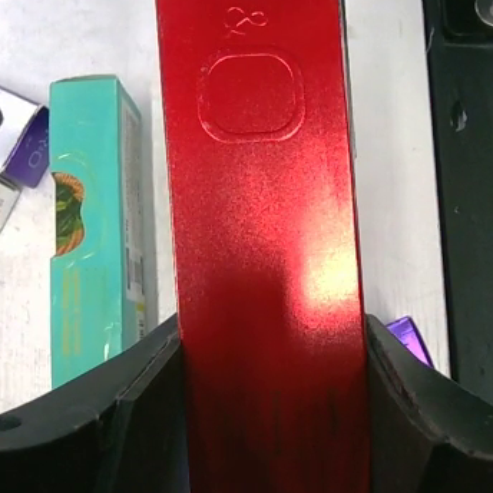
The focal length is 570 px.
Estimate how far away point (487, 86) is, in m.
0.369
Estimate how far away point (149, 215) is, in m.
0.358
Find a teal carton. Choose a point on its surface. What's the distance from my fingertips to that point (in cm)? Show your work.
Where the fingertips would meet: pixel (282, 324), depth ~ 14.9 cm
Teal carton: pixel (95, 121), depth ~ 31.8 cm
Forward = object depth - fingertip depth = 31.8 - 14.9 = 16.9 cm
Right of the fingertips ~ -11.1 cm
Down from the fingertips ~ -9.6 cm
Total distance = sqrt(forward**2 + right**2 + down**2) = sqrt(16.9**2 + (-11.1)**2 + (-9.6)**2) = 22.4 cm
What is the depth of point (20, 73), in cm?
37.3
